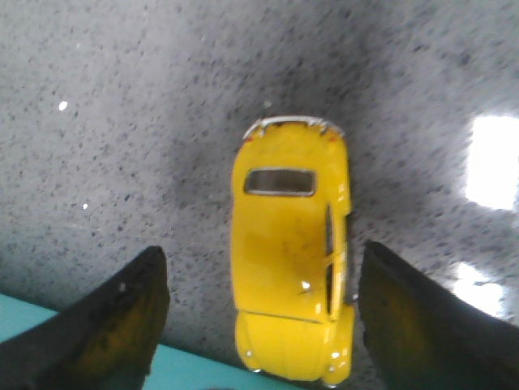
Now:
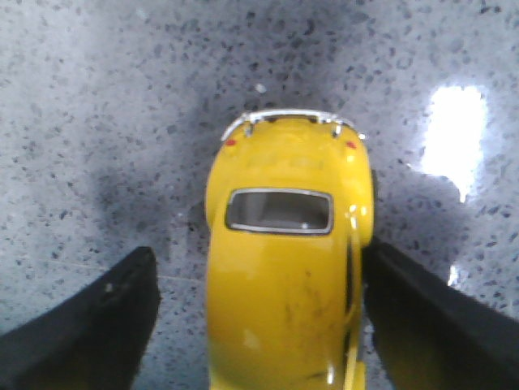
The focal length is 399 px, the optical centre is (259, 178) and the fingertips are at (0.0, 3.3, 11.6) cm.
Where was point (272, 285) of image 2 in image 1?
[274, 229]
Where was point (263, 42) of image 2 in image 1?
[268, 72]
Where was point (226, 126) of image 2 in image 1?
[246, 129]
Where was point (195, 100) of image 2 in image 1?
[221, 113]
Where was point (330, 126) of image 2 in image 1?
[318, 128]
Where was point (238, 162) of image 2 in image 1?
[254, 152]
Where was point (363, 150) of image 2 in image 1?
[341, 144]
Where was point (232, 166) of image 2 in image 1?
[249, 155]
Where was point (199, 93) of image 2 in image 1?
[223, 108]
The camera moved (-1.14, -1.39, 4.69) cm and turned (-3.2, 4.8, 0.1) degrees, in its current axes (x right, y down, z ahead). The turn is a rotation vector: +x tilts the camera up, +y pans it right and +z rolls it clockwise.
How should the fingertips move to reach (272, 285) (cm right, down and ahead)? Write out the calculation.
Same point in image 1: (274, 229)
Lens distortion: small
With the camera's turn undone = (274, 229) rotated by (3.2, -4.8, -0.1) degrees = (241, 206)
Parallax in y = 206 - 285 = -79 px
Pixels from centre = 206 - 178 = 28 px
Depth = (focal length × move down - pixels from centre × move ahead) / parallax = (399 × (-1.39) - 28 × 4.69) / (-79) = (-554.61 - 131.32) / (-79) = -685.93 / (-79) = 8.7 cm
Right of the camera = (x - centre x) × depth / focal length = (272 - 259) × 8.7 / 399 = 0.3 cm
Down from the camera = (y - centre y) × depth / focal length = (285 - 178) × 8.7 / 399 = 2.3 cm
Offset = (right, down, depth) - fingertips = (0.3, 2.3, 8.7) - (0.0, 3.3, 11.6) = (0.3, -1.0, -2.9) cm
Between the fingers? no
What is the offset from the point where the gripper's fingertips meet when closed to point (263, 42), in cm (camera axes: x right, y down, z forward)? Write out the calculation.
Same point in image 1: (268, 72)
Lens distortion: small
With the camera's turn undone = (268, 72) rotated by (3.2, -4.8, -0.1) degrees = (234, 48)
Parallax in x = 234 - 263 = -29 px
Pixels from centre = 234 - 259 = -25 px
Depth = (focal length × move right - pixels from centre × move ahead) / parallax = (399 × (-1.14) - (-25) × 4.69) / (-29) = (-454.86 - (-117.25)) / (-29) = -337.61 / (-29) = 11.6 cm
Right of the camera = (x - centre x) × depth / focal length = (263 - 259) × 11.6 / 399 = 0.1 cm
Down from the camera = (y - centre y) × depth / focal length = (42 - 178) × 11.6 / 399 = -4.0 cm
Offset = (right, down, depth) - fingertips = (0.1, -4.0, 11.6) - (0.0, 3.3, 11.6) = (0.1, -7.3, 0.0) cm
Between the fingers? no
